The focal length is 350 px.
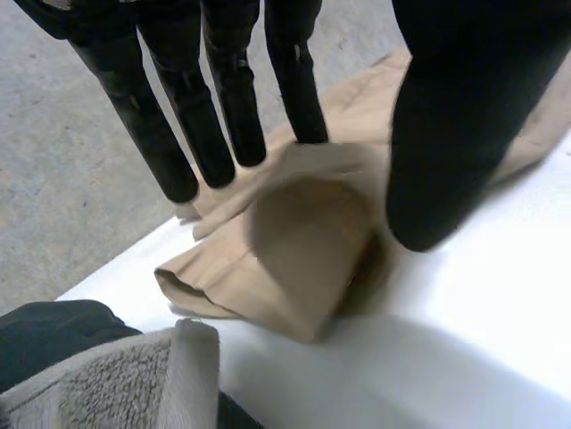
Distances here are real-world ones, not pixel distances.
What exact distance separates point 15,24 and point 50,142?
16.8cm

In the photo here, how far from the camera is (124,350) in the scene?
138mm

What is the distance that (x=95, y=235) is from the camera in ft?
1.908

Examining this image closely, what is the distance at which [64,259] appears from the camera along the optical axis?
22.13 inches

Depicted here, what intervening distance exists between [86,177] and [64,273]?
0.160 metres

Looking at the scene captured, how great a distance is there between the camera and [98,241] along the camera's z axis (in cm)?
58.4

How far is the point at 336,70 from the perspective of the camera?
792mm

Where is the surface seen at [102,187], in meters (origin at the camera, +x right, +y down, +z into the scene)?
(-0.307, -0.050, 0.581)

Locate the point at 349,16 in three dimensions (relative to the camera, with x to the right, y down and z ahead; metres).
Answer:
(0.144, -0.460, 0.796)

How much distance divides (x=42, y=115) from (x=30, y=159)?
6.9cm

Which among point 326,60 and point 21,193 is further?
point 326,60

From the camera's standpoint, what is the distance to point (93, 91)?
0.561 meters

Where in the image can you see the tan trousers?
(303,259)

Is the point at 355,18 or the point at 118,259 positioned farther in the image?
the point at 355,18

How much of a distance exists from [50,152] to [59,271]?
18.9 centimetres

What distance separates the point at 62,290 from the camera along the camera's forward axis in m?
0.561

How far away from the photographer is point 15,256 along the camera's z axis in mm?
530
